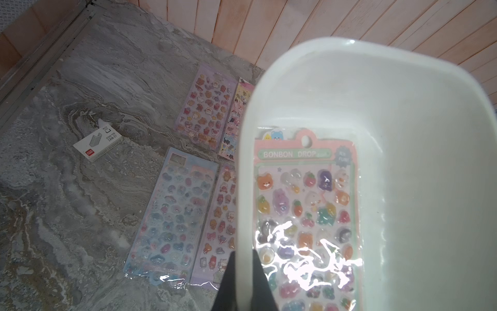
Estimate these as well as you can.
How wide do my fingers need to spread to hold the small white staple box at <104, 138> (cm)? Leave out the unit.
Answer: 3.6
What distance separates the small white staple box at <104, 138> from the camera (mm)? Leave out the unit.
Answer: 276
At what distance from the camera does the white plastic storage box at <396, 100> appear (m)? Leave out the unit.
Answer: 0.100
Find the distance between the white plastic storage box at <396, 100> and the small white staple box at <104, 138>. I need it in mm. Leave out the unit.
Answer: 356
